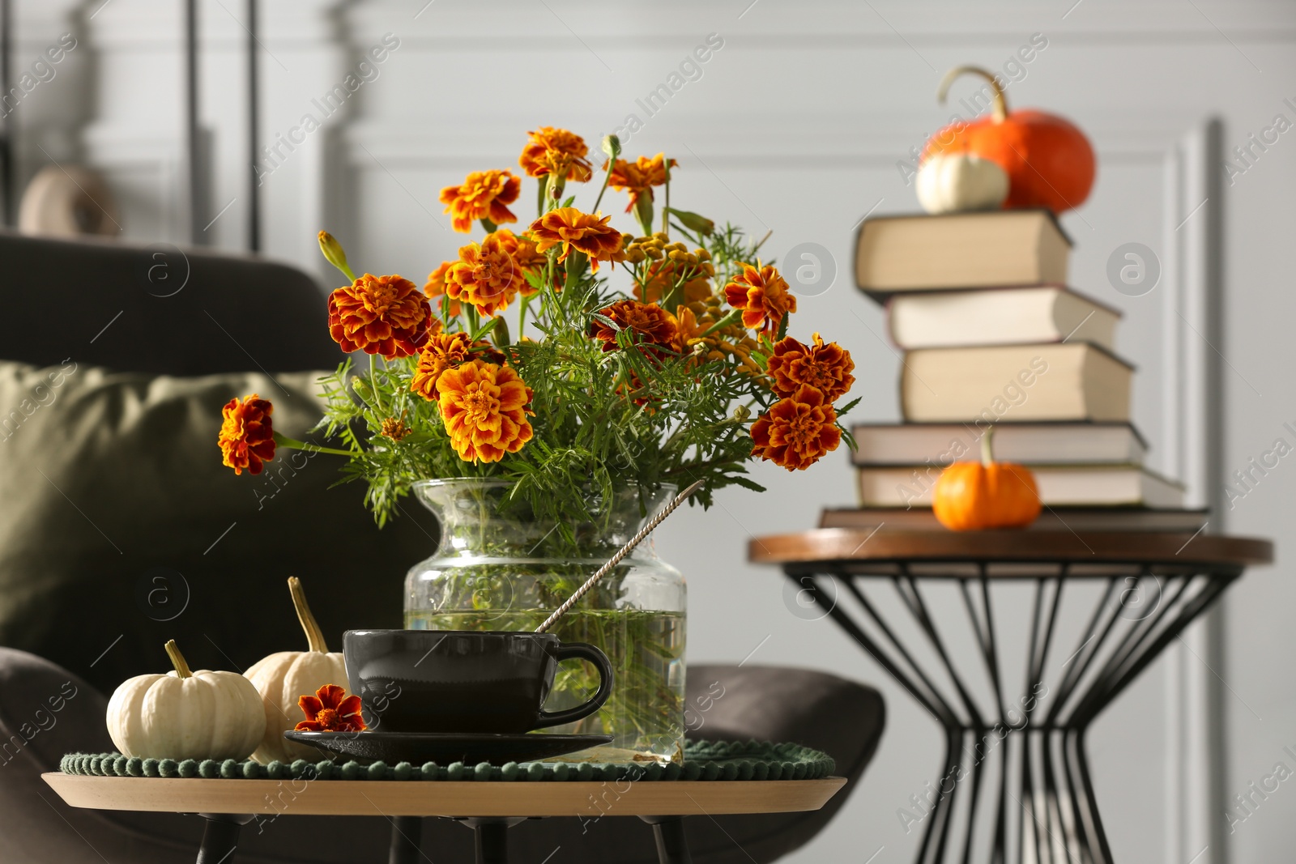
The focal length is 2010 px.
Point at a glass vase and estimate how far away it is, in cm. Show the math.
Location: (544, 576)
Edges: (420, 482), (682, 700)
Span in pixels = √((682 - 420)² + (700 - 482)²) = 341 px
Physical span ≈ 16.6 cm
Depth = focal length × physical span / span in pixels = 2010 × 16.6 / 341 = 97.8 cm
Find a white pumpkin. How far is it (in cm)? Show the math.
Location: (293, 684)
Edges: (269, 763), (300, 580)
Span in pixels = √((300 - 269)² + (763 - 580)²) = 186 px
Physical span ≈ 9.4 cm
Depth = focal length × physical span / span in pixels = 2010 × 9.4 / 186 = 101.6 cm
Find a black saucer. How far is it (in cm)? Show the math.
Location: (445, 746)
Edges: (284, 736), (608, 741)
Span in pixels = √((608 - 284)² + (741 - 736)²) = 324 px
Physical span ≈ 14.3 cm
Depth = focal length × physical span / span in pixels = 2010 × 14.3 / 324 = 88.7 cm
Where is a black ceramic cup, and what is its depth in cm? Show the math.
Location: (464, 679)
Edges: (347, 676), (609, 684)
Span in pixels = √((609 - 347)² + (684 - 676)²) = 262 px
Physical span ≈ 11.7 cm
Depth = focal length × physical span / span in pixels = 2010 × 11.7 / 262 = 89.8 cm
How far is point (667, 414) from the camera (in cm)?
98.8
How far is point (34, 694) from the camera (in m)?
1.146
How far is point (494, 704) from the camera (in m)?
0.899
